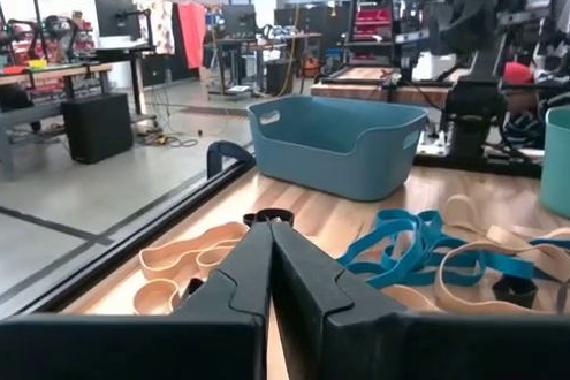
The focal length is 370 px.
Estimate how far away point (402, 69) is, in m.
1.684
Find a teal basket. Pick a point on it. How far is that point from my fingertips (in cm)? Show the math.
Where the fingertips would meet: at (273, 241), depth ≈ 11.0 cm
Teal basket: at (357, 153), depth ≈ 55.8 cm
Ahead = object depth − fingertip depth = 55.8 − 11.0 = 44.8 cm
Right of the fingertips ≈ 16.8 cm
Down from the fingertips ≈ -5.3 cm
Distance = √(ahead² + right² + down²) = √(44.8² + 16.8² + (-5.3)²) = 48.1 cm
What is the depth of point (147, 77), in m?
5.378
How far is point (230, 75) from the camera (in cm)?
543.8
